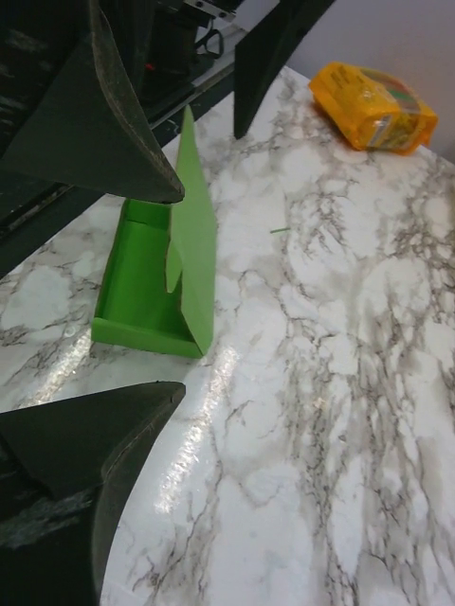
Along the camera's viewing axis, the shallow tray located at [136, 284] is 12in out.
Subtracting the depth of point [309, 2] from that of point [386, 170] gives 13in.
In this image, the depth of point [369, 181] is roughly 21in.
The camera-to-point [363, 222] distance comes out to 18in.
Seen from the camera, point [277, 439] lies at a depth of 10in.
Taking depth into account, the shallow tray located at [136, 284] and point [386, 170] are 18in apart.
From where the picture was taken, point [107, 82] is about 3in away.
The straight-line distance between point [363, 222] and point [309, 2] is 11in.
